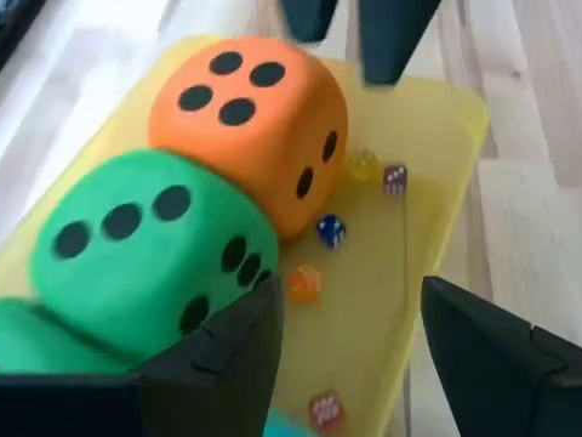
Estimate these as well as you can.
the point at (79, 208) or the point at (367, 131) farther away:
the point at (367, 131)
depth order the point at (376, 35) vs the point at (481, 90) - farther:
the point at (481, 90)
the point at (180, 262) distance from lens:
14.8 cm
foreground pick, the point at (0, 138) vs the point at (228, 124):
the point at (228, 124)
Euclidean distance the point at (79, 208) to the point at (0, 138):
22.4 cm
